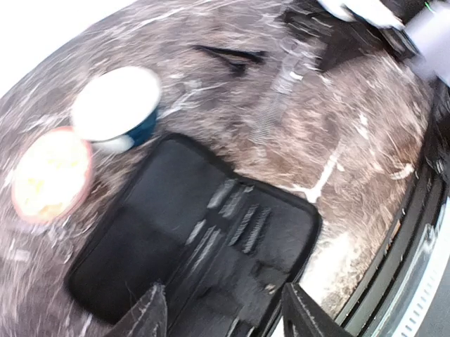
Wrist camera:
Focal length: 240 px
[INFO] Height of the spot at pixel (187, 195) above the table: 2.3 centimetres
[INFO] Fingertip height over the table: 15.6 centimetres
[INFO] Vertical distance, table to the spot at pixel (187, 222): 1.7 centimetres
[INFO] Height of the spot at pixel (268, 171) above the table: 0.0 centimetres
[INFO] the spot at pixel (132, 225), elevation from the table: 3.7 centimetres
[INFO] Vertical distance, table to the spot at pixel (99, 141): 6.0 centimetres
